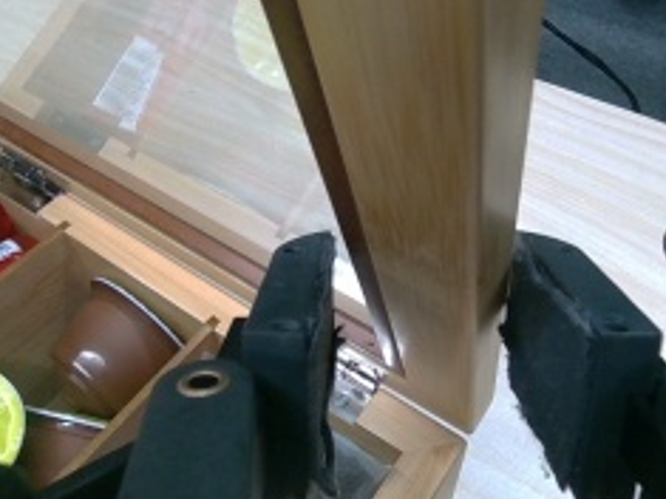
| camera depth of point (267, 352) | 70 millimetres |
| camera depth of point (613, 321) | 73 millimetres |
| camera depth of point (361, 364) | 170 millimetres |
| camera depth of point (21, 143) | 233 millimetres |
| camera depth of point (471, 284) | 86 millimetres |
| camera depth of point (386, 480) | 152 millimetres |
